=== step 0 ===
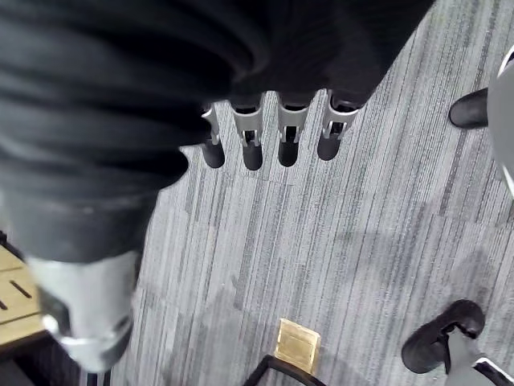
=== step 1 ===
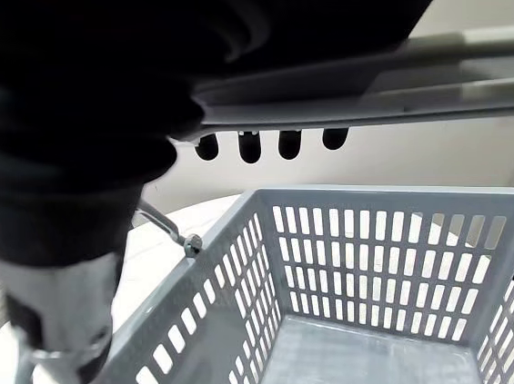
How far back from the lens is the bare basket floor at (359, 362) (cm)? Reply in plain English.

The bare basket floor at (359, 362) sits about 28.4 centimeters away.

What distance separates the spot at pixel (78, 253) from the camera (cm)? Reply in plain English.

It's about 6.7 centimeters away.

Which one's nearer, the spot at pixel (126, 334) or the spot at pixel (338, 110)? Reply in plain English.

Looks like the spot at pixel (338, 110).

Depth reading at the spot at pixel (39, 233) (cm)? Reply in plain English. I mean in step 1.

6.1 centimeters, roughly.

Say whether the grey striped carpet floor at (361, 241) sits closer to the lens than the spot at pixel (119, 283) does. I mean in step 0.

no

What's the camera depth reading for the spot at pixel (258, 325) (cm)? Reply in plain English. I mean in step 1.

The spot at pixel (258, 325) sits about 29.1 centimeters away.

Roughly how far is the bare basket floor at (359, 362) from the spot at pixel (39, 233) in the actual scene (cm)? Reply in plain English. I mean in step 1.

My estimate is 32.0 centimeters.

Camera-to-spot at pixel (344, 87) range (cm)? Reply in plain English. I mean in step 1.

About 7.6 centimeters.

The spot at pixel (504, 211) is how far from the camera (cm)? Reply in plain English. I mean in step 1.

Approximately 21.7 centimeters.

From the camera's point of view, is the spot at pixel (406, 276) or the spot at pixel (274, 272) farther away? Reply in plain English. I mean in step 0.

The spot at pixel (274, 272) is the more distant one.

